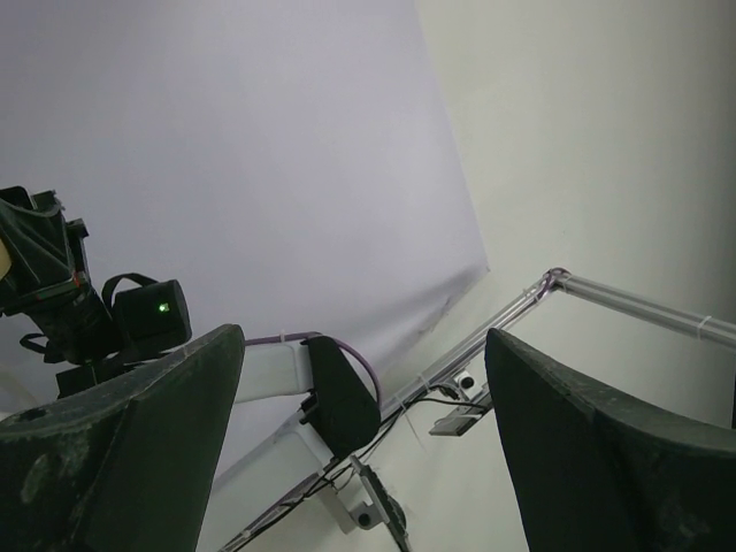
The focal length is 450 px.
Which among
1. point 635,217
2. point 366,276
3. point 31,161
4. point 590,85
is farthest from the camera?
point 635,217

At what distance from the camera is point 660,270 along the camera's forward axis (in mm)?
1540

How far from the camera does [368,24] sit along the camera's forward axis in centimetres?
71.8

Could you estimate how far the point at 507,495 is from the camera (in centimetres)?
147.6

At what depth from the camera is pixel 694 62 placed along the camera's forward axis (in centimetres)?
127.0

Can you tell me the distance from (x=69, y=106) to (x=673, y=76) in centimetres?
144.6

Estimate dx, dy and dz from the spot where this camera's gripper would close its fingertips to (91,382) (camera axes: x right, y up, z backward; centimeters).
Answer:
(-25.7, -7.7, -26.4)

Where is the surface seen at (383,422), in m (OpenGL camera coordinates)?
(0.032, -0.275, -0.864)

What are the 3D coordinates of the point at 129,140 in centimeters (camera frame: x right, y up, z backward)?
(-31.2, 18.2, -58.6)

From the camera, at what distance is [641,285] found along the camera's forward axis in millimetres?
1506

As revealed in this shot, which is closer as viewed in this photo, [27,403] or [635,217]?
[27,403]

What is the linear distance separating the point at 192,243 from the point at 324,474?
47.6 centimetres

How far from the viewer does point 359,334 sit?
2.875 ft

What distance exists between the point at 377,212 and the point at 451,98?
0.283 metres

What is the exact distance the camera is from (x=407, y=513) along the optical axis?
122.2 cm

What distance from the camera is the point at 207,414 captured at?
118mm

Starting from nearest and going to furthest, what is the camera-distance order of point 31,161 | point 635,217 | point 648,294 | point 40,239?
point 40,239
point 31,161
point 635,217
point 648,294

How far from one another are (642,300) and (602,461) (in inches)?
34.54

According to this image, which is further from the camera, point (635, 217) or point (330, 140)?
point (635, 217)

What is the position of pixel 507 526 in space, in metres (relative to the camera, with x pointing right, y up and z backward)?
(0.485, -0.848, -1.533)

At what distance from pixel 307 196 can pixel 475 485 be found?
3.529ft

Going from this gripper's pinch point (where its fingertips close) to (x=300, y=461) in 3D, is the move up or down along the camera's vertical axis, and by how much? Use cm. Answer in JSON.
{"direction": "down", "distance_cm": 17.1}

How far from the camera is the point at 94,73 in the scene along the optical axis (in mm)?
551

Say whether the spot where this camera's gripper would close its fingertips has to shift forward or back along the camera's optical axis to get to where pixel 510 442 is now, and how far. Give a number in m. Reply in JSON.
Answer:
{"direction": "back", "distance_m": 0.027}

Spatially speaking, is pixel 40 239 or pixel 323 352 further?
pixel 323 352

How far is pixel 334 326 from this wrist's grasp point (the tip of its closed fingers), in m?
0.696

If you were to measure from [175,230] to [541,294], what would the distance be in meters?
0.738
